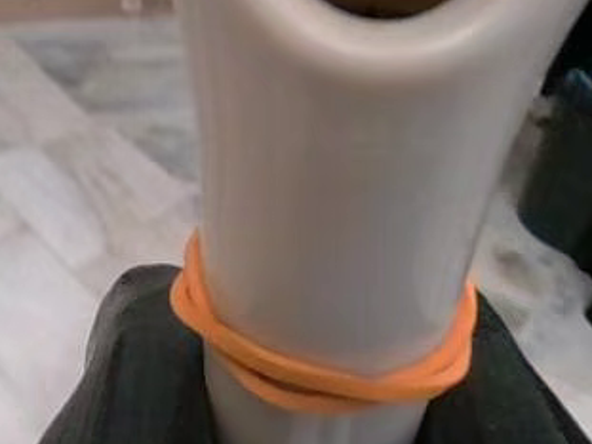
camera depth of pixel column 505, row 363 ... 8 centimetres
pixel column 204, row 288 observed depth ... 6 centimetres
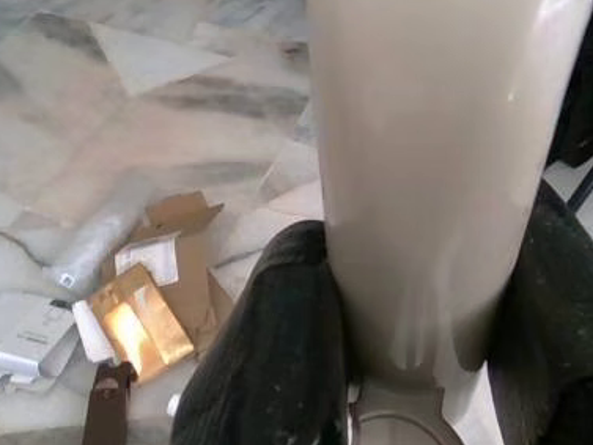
camera depth of pixel column 156, row 349 ... 83 centimetres
pixel column 211, row 180 observed depth ... 109 centimetres
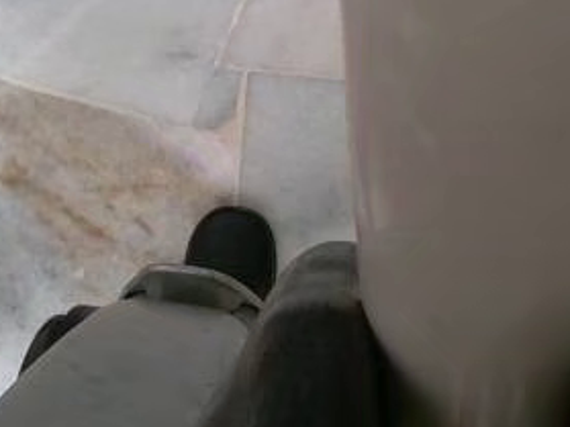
camera depth of pixel column 54, row 82 ... 65 centimetres
pixel column 521, row 374 observed depth ... 7 centimetres
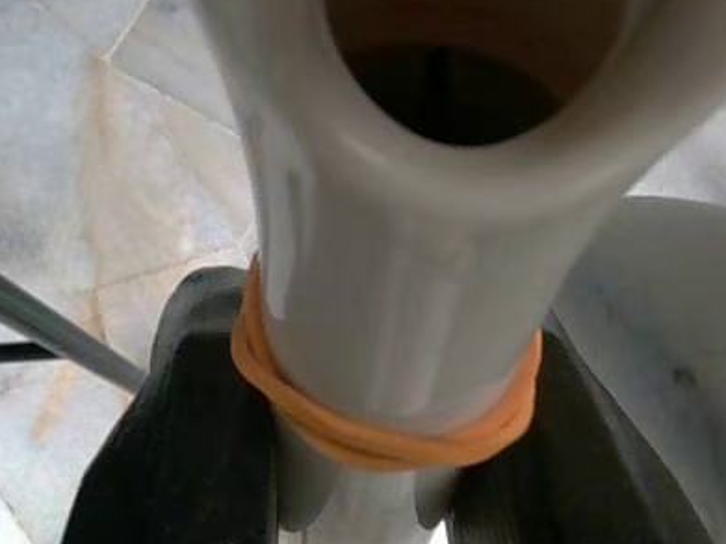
camera depth of pixel column 121, row 325 ... 66 centimetres
pixel column 661, row 134 observed depth ... 6 centimetres
